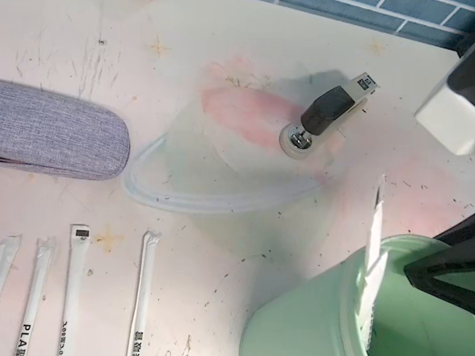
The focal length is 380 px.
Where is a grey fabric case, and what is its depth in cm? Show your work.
Position in the image: (16, 135)
Endpoints: (10, 167), (29, 85)
Apparent size = √((29 - 10)² + (167 - 85)²) = 84 px
True size ≈ 6.4 cm
Depth = focal length × true size / apparent size = 380 × 6.4 / 84 = 29.0 cm
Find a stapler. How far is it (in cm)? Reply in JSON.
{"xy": [331, 110], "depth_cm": 38.0}
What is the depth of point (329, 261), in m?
0.375
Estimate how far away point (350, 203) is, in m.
0.413
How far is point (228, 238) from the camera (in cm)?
35.1
